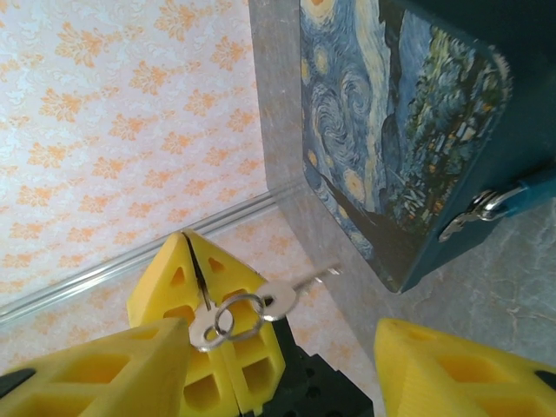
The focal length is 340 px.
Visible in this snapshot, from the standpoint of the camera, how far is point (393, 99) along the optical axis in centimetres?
14.6

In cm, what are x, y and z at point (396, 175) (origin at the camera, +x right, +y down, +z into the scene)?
(5.7, -1.5, 16.7)

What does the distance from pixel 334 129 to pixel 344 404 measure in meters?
0.145

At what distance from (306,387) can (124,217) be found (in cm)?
67.8

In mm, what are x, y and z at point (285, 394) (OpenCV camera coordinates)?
(1, 65, 116)

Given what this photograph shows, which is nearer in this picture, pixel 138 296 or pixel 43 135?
pixel 138 296

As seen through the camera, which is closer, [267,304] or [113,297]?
[267,304]

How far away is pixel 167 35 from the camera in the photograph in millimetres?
455

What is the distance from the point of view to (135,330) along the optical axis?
0.082 meters

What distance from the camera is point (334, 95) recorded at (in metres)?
0.190

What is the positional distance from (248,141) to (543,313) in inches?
22.58

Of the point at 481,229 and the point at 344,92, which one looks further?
the point at 481,229

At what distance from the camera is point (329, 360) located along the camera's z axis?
0.697 metres

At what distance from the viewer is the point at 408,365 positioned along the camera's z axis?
7.0 cm

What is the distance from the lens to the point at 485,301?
0.855ft

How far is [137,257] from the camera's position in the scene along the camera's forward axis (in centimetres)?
80.8

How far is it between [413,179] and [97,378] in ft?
0.458

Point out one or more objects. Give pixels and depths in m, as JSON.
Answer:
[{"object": "dark blue swirly box", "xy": [391, 122], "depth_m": 0.153}, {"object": "teal padlock", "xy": [532, 185], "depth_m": 0.161}, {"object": "silver key", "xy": [205, 323], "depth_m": 0.109}]
